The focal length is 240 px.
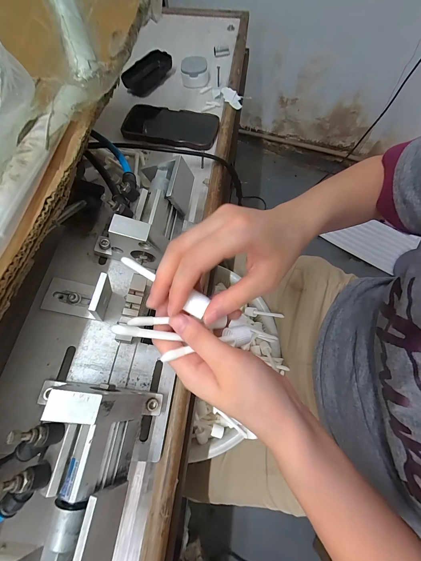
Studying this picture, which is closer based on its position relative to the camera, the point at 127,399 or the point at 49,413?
the point at 49,413

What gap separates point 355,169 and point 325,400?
0.31 metres

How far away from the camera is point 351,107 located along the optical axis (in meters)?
1.08

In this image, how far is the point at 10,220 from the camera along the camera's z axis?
0.558 ft

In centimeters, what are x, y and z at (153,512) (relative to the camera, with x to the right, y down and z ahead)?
(-5.5, 22.2, 22.6)

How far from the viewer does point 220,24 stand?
23.18 inches

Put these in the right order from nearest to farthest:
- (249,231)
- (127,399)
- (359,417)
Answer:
(249,231), (127,399), (359,417)

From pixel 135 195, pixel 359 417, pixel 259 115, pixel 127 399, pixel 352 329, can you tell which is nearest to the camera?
pixel 127 399

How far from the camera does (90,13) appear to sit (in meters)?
0.28

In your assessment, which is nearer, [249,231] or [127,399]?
[249,231]

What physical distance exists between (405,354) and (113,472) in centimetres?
26.8

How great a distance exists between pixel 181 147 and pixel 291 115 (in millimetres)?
1136

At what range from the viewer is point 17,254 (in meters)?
0.17

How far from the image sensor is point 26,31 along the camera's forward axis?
277mm

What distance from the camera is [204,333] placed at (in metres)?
0.18

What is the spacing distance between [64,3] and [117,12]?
55 mm

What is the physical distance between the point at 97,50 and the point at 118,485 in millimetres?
417

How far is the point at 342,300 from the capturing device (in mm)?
388

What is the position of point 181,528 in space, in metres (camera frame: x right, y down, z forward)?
(-0.079, 0.679, 0.648)

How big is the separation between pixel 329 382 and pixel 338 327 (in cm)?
8.1

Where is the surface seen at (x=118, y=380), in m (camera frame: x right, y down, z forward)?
(-0.096, 0.104, 0.245)

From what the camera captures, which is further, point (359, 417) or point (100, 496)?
point (359, 417)

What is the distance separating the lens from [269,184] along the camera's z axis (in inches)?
51.47
